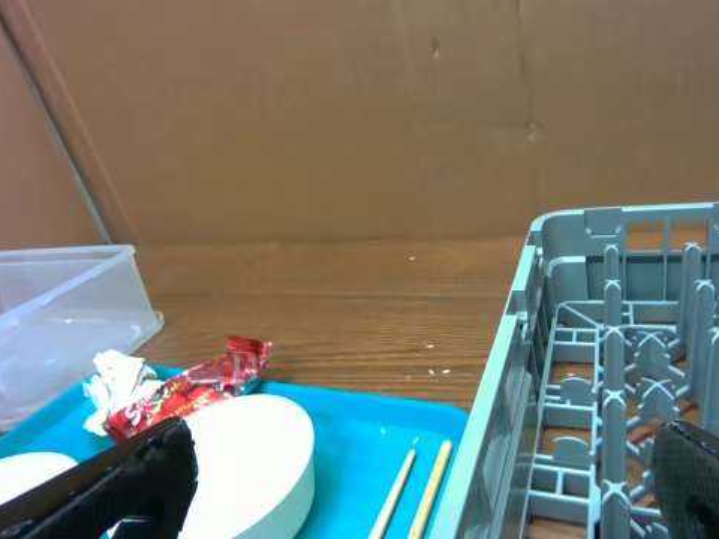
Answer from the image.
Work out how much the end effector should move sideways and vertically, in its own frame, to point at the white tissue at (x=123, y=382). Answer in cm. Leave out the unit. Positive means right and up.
-25.8, -18.8
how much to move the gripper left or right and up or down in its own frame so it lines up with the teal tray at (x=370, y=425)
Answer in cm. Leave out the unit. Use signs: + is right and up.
-4.1, -18.8
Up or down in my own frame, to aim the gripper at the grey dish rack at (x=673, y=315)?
down
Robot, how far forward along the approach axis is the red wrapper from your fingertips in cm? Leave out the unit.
25.7
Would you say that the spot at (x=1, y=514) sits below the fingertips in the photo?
yes
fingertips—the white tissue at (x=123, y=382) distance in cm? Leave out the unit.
41.1
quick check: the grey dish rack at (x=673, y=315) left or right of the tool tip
right
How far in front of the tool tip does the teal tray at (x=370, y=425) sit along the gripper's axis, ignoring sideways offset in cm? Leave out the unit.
20.9
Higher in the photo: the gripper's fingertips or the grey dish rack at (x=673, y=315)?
the grey dish rack at (x=673, y=315)
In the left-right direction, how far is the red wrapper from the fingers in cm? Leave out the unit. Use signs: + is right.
-17.6
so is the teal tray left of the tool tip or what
yes
